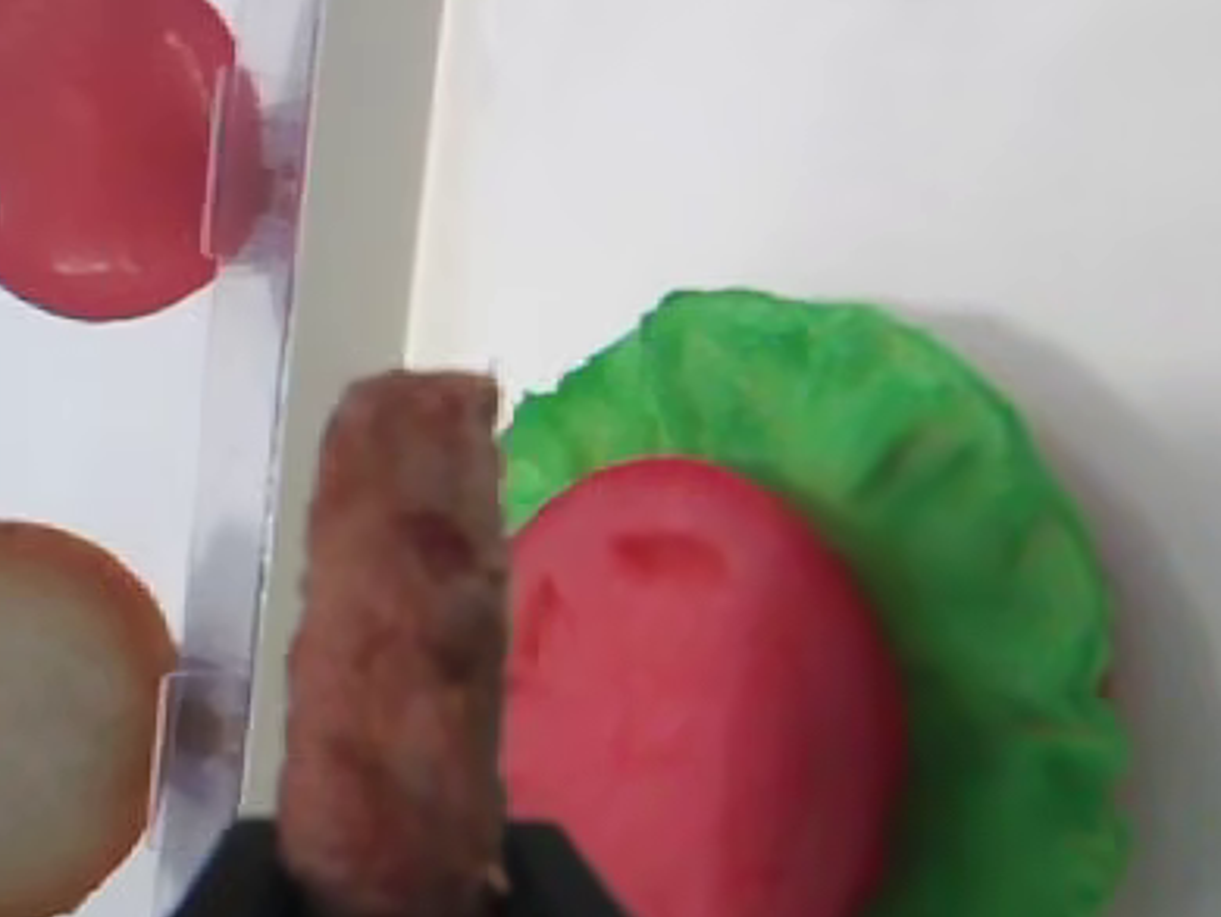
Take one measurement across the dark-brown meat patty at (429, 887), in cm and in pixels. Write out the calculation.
True size: about 1.4 cm
Edges: (302, 887), (505, 887)
Size in the image = 505 - 302 = 203 px
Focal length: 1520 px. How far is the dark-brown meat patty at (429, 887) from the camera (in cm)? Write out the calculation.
Distance from the camera = focal length * true size / size in the image = 1520 * 1.4 / 203 = 10.5 cm
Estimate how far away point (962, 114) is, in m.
0.219
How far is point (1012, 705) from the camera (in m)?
0.187
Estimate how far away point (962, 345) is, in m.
0.218
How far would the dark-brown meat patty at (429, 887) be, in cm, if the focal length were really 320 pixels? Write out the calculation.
Distance from the camera = focal length * true size / size in the image = 320 * 1.4 / 203 = 2.2 cm
